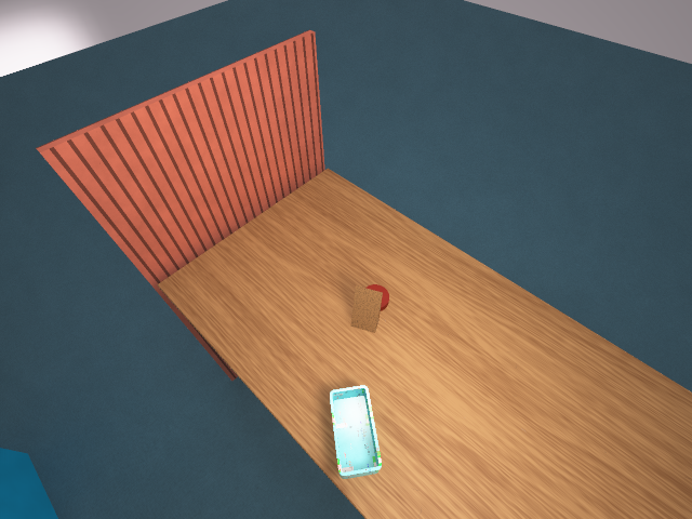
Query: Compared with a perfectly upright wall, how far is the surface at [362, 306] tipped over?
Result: 15°.
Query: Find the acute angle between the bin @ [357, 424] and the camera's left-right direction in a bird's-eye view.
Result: 81°.
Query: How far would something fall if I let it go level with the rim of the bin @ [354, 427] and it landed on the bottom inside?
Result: 2.2 in.
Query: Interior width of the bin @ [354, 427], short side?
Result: 2.7 in.
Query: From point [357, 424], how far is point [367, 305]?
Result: 9.8 in.
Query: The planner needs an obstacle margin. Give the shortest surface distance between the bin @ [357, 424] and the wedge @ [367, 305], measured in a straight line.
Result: 5.8 in.
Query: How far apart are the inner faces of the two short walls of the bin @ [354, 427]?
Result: 5.5 in.
